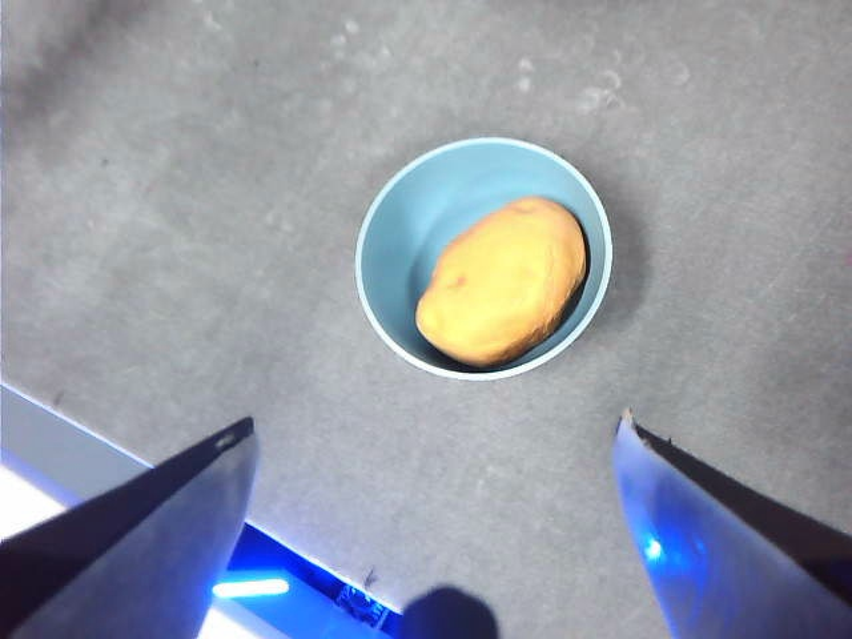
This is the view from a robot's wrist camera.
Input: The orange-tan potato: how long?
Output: roughly 91 millimeters
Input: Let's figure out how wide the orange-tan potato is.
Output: roughly 64 millimeters
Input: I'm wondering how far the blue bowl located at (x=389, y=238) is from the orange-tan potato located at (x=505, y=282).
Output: roughly 72 millimeters
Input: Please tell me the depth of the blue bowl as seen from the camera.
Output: roughly 312 millimeters
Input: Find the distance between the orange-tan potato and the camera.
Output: roughly 275 millimeters
